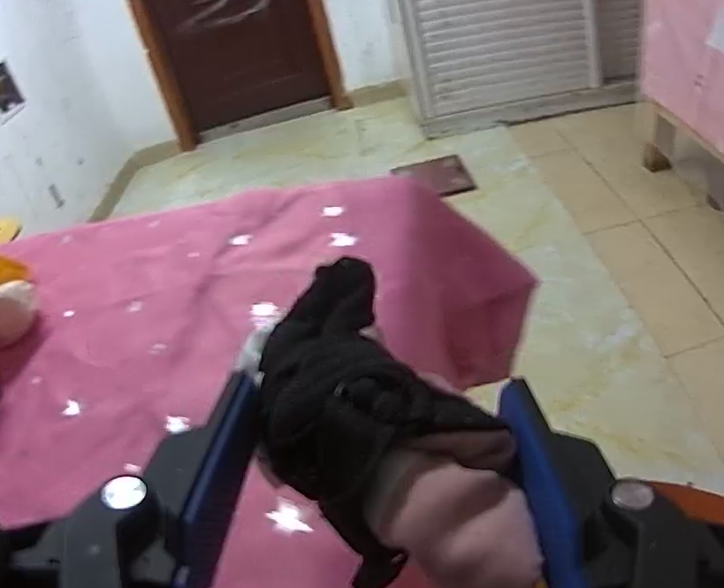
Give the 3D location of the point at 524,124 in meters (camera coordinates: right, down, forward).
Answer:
(0.654, -0.679, 2.050)

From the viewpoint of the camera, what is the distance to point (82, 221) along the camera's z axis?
2.096 m

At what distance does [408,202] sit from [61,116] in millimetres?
2266

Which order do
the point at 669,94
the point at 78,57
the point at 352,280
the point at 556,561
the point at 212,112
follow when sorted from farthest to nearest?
1. the point at 212,112
2. the point at 78,57
3. the point at 669,94
4. the point at 352,280
5. the point at 556,561

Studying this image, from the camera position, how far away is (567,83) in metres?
1.981

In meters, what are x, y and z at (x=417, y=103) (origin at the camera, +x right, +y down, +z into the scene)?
(0.215, -0.736, 2.020)

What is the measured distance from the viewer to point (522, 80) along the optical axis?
6.465ft

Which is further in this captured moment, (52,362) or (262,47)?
(262,47)

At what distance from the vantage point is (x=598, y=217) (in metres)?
1.491

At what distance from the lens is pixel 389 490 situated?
98 millimetres

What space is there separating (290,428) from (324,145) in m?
2.286

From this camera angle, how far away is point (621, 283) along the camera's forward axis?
4.152 ft

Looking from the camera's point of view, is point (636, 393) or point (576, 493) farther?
point (636, 393)

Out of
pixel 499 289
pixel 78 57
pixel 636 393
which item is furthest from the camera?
pixel 78 57

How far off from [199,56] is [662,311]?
2328 millimetres

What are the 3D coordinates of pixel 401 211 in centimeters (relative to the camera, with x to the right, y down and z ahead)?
(2.4, -4.9, 32.2)

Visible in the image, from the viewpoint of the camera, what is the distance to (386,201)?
33.2 centimetres

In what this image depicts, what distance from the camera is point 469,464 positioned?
0.101 m

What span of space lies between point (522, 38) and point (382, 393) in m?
2.106

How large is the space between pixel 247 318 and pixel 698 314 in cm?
120.5

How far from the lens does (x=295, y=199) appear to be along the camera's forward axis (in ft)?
1.161

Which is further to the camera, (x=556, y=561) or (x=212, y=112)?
(x=212, y=112)
